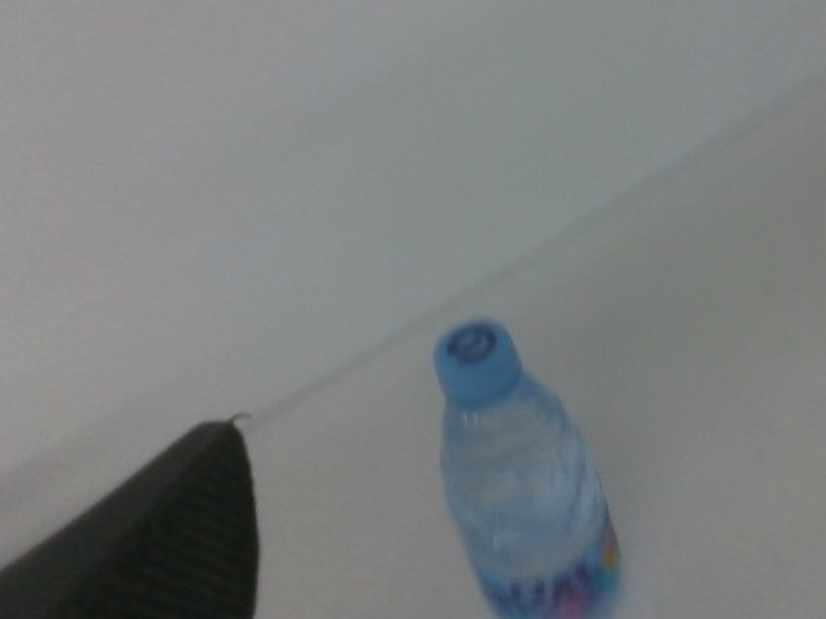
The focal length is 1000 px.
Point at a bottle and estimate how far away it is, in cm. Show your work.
Location: (523, 492)
Edges: (449, 501), (589, 454)
Apparent size = √((589 − 449)² + (501 − 454)²) = 148 px
True size ≈ 5.8 cm
Distance = focal length × true size / apparent size = 1000 × 5.8 / 148 = 39.2 cm
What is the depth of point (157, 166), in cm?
50.7
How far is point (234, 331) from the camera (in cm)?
57.7
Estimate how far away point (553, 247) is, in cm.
66.1
